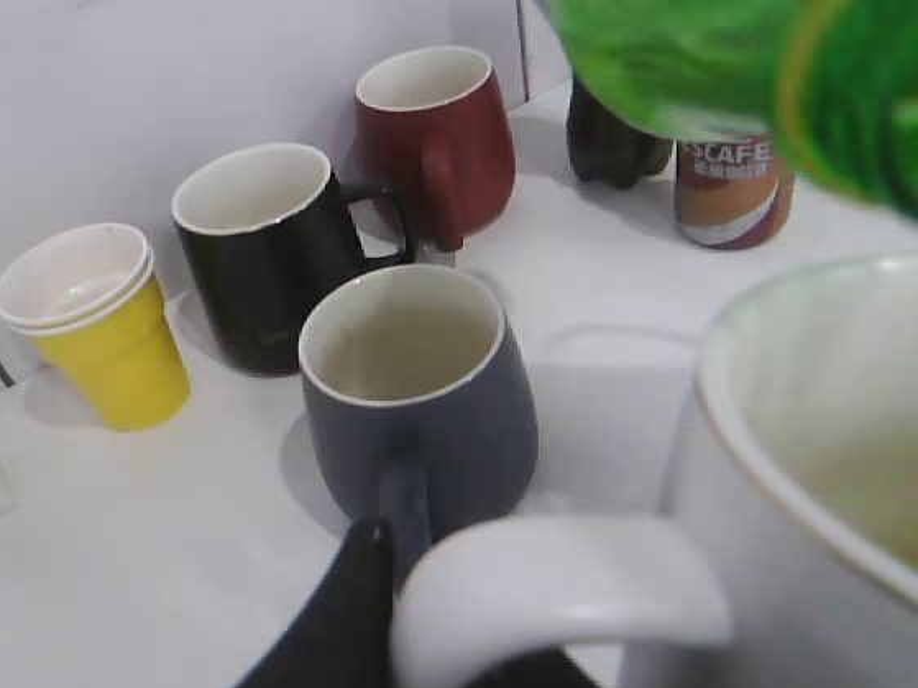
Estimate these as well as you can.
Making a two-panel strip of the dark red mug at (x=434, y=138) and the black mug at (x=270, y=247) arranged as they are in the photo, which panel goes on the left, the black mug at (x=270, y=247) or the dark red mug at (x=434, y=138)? The black mug
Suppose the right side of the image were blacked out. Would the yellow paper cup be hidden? No
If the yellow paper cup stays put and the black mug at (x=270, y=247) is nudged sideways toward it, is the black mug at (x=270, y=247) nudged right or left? Left
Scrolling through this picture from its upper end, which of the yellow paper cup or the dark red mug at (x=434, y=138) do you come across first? The dark red mug
